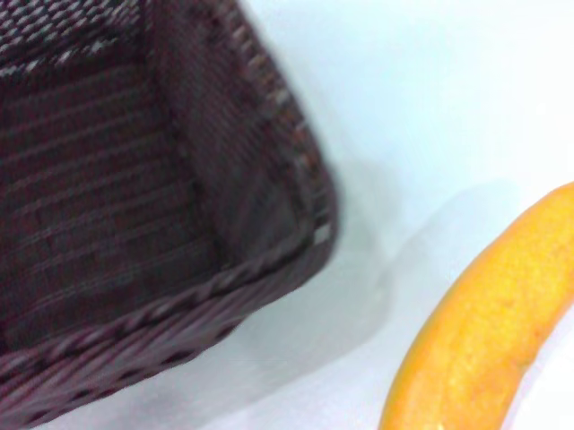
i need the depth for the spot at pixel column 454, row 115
34.9 cm
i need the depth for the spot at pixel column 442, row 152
33.7 cm
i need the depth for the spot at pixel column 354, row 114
35.1 cm
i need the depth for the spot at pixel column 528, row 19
38.1 cm
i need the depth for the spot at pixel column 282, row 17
38.9 cm
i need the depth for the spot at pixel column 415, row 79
36.2 cm
